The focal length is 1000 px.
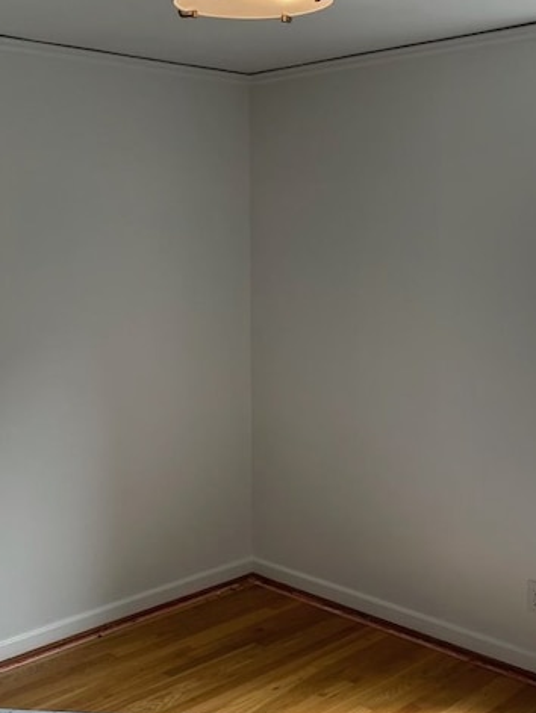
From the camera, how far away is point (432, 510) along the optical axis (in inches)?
164

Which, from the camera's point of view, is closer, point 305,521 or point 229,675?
point 229,675

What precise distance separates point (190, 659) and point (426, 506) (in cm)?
115

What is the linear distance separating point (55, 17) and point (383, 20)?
3.76 feet

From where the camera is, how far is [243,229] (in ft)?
15.4

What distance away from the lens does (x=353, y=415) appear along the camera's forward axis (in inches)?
174

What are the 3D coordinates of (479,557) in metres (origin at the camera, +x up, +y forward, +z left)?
(-0.80, 4.04, -0.84)

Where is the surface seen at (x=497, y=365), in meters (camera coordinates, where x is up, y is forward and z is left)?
(-0.03, 3.89, -0.88)

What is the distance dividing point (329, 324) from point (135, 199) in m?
1.02

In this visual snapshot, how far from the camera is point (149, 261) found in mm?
4313

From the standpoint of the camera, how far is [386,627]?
14.2ft

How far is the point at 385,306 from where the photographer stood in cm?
424

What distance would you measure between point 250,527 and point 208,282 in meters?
1.25

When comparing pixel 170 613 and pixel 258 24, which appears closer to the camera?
pixel 258 24

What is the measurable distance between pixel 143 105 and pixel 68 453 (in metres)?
1.50

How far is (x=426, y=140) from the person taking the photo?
4.02m

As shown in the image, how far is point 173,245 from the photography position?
4.40 meters

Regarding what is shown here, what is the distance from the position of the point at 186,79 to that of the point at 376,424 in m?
1.73

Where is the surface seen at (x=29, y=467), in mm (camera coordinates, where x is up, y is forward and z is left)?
(-441, 3954, 952)

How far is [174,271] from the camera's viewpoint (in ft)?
14.5
